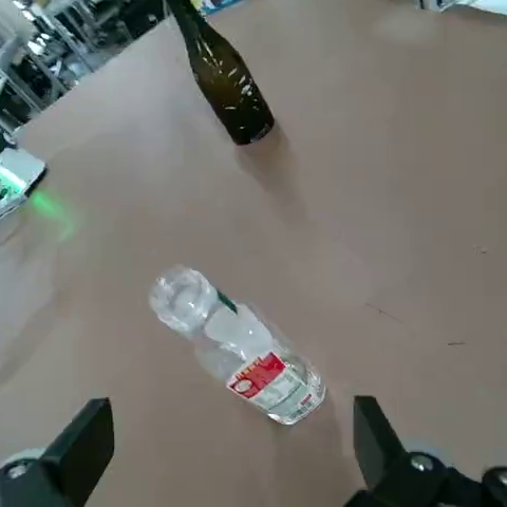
jaw tip to the drink near (238, 346) distance (centimeters) ... 14.2
